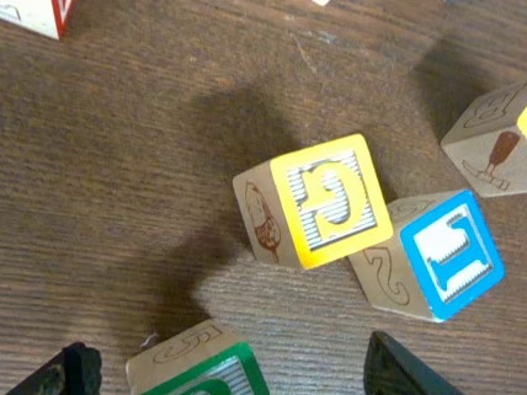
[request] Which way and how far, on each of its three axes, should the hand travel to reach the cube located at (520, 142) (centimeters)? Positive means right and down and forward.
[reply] [10.2, -3.8, 6.0]
